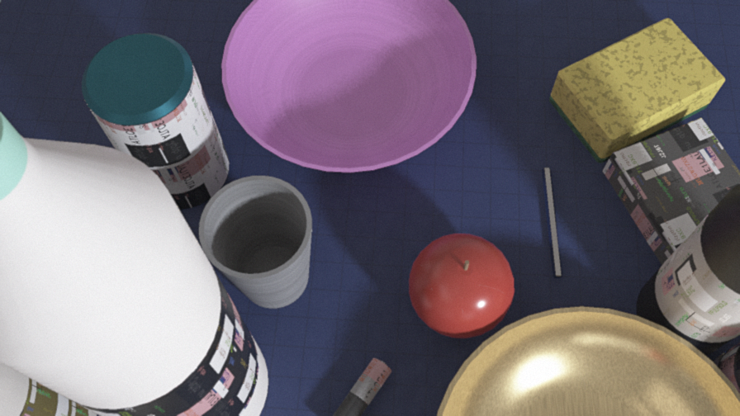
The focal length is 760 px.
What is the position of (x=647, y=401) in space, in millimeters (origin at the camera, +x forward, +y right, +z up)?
(469, 172, -120)

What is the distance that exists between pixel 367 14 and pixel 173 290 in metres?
0.37

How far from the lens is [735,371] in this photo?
1.452ft

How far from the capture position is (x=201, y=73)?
0.59 meters

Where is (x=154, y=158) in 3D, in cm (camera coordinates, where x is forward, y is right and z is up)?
(47.2, -13.4, 3.1)

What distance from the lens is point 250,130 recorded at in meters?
0.52

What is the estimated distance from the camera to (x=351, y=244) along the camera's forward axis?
0.53m

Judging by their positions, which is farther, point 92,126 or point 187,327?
point 92,126

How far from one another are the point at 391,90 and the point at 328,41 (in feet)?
0.22

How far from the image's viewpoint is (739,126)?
1.850 feet

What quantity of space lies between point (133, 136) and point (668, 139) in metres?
0.36

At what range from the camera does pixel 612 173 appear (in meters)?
0.54

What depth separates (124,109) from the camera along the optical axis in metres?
0.44

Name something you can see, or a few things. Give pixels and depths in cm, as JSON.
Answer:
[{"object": "sponge", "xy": [634, 89], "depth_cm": 53.6}, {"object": "bowl", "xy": [348, 78], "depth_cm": 58.4}, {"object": "cup", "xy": [259, 238], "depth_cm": 51.3}, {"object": "can", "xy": [158, 114], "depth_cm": 43.7}]

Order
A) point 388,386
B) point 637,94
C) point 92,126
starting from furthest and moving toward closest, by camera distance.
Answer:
point 92,126 > point 637,94 > point 388,386

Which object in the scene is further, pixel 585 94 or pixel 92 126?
pixel 92 126

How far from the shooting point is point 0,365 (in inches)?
14.58

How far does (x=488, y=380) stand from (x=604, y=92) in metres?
0.22
